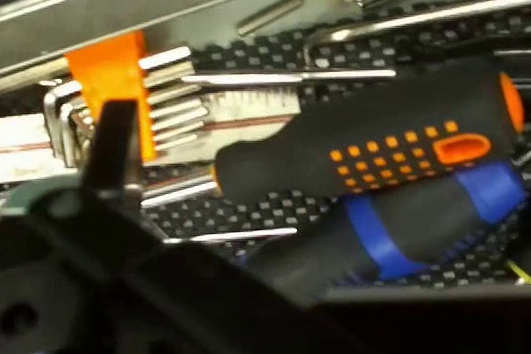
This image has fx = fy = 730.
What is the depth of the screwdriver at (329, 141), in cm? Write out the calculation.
True span ≈ 3.2 cm
Opposite edges: (320, 103), (343, 194)
Span in pixels = √((343 − 320)² + (194 − 103)²) = 94 px
Distance from the camera = focal length × true span ÷ span in pixels = 730 × 3.2 ÷ 94 = 24.9 cm
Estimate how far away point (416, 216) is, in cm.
24.2
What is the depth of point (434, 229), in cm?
24.2
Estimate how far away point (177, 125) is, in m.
0.280
